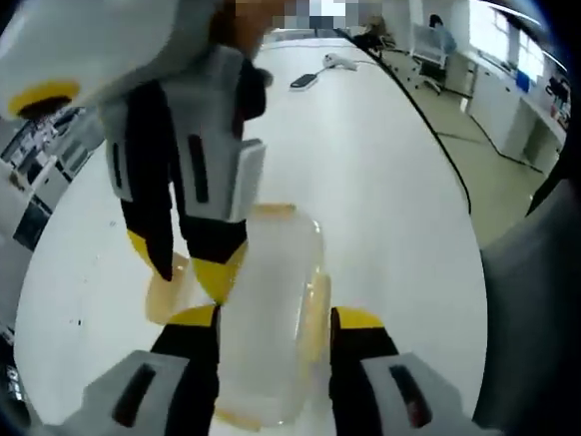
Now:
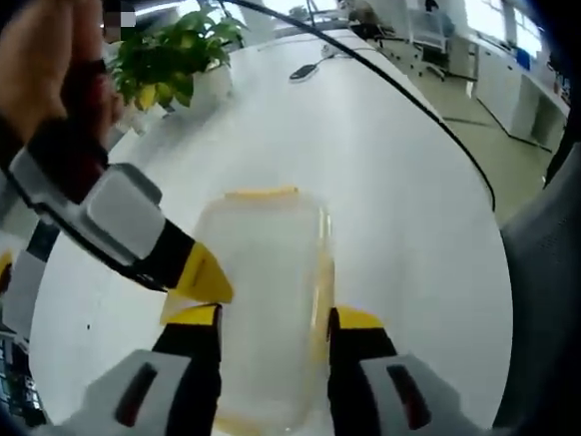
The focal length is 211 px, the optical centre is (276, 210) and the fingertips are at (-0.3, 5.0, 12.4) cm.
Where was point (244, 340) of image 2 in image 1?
[240, 338]
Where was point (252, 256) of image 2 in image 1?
[249, 263]
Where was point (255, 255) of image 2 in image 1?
[252, 263]
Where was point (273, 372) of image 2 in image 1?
[269, 368]
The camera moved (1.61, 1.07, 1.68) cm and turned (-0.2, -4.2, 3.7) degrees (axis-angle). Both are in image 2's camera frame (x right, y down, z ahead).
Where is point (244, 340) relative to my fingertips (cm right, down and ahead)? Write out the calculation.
Match in image 1: (240, 338)
Lens distortion: noticeable, but triangulation still works here
Without the rotation = (240, 338) rotated by (0.2, 4.2, -3.7) degrees = (264, 337)
Shift in x = 264 − 244 = 20 px
Pixels from centre = 264 − 276 = -12 px
Depth = (focal length × move right − pixels from centre × move ahead) ÷ shift = (211 × 1.61 − (-12) × 1.68) ÷ 20 = (339.71 − (-20.16)) ÷ 20 = 359.87 ÷ 20 = 18.0 cm
Right of the camera ≈ -3.2 cm
Down from the camera ≈ 13.0 cm
Offset = (right, down, depth) − fingertips = (-3.2, 13.0, 18.0) − (-0.3, 5.0, 12.4) = (-2.9, 8.0, 5.6) cm
Would closing now pinch that exact spot? no
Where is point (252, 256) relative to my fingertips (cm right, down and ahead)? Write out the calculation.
Match in image 1: (249, 263)
Lens distortion: small
Without the rotation = (249, 263) rotated by (0.2, 4.2, -3.7) degrees = (268, 263)
Shift in x = 268 − 252 = 16 px
Pixels from centre = 268 − 276 = -8 px
Depth = (focal length × move right − pixels from centre × move ahead) ÷ shift = (211 × 1.61 − (-8) × 1.68) ÷ 16 = (339.71 − (-13.44)) ÷ 16 = 353.15 ÷ 16 = 22.1 cm
Right of the camera ≈ -2.6 cm
Down from the camera ≈ 5.0 cm
Offset = (right, down, depth) − fingertips = (-2.6, 5.0, 22.1) − (-0.3, 5.0, 12.4) = (-2.3, 0.0, 9.7) cm
Would closing now pinch that exact spot? no
